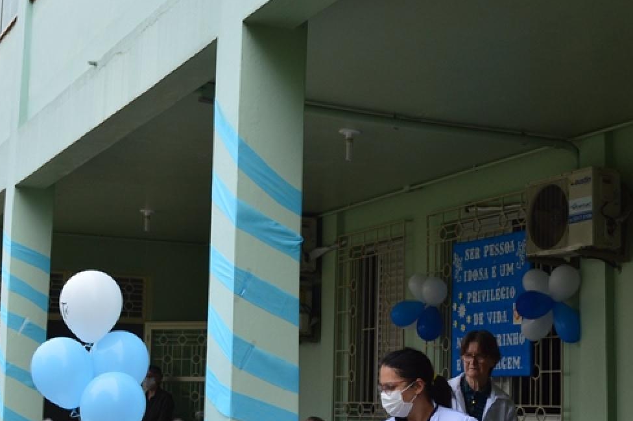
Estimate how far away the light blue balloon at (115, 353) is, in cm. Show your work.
Edge pixels: (90, 356), (149, 356)
Physical size ≈ 30.8 cm
Apparent size = 149 - 90 = 59 px
Focal length ≈ 1130 px
Distance from the camera = focal length * physical size / apparent size = 1130 * 30.8 / 59 = 589.9 cm
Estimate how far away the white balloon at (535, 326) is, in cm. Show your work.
Edge pixels: (521, 332), (553, 323)
Physical size ≈ 22.0 cm
Apparent size = sqrt((553 - 521)^2 + (332 - 323)^2) = 33 px
Distance from the camera = focal length * physical size / apparent size = 1130 * 22.0 / 33 = 753.3 cm
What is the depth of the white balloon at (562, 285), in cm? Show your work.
Edge pixels: (564, 264), (564, 301)
Physical size ≈ 23.9 cm
Apparent size = 301 - 264 = 37 px
Distance from the camera = focal length * physical size / apparent size = 1130 * 23.9 / 37 = 729.9 cm
